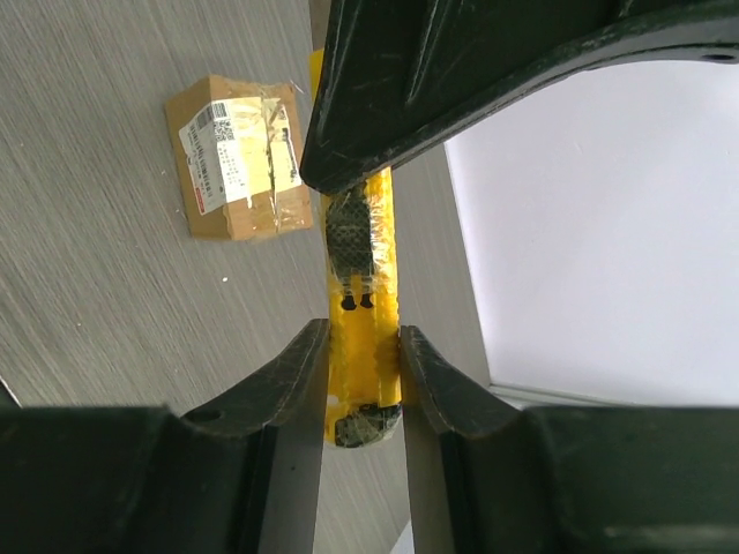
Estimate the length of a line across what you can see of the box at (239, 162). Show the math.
Actual size: about 12.3 cm
Edges: (226, 78), (251, 238)
Apparent size = sqrt((251 - 226)^2 + (238 - 78)^2) = 162 px
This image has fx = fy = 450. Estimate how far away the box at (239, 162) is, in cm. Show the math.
Depth = focal length * actual size / apparent size = 450 * 12.3 / 162 = 34.2 cm
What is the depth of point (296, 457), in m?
0.078
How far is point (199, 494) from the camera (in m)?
0.045
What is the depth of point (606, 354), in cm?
84.6
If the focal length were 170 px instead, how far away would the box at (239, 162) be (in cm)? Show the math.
Depth = focal length * actual size / apparent size = 170 * 12.3 / 162 = 12.9 cm
